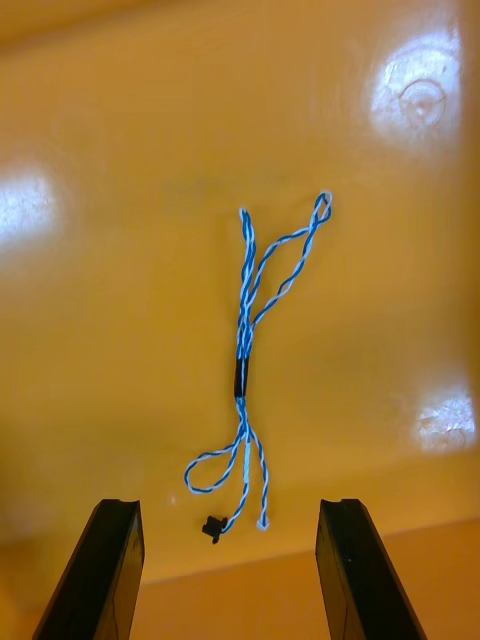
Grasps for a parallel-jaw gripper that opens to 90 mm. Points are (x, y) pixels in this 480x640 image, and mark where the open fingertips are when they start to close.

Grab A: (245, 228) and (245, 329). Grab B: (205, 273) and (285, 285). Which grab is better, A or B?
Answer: B

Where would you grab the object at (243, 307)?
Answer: [[213, 293], [275, 296]]

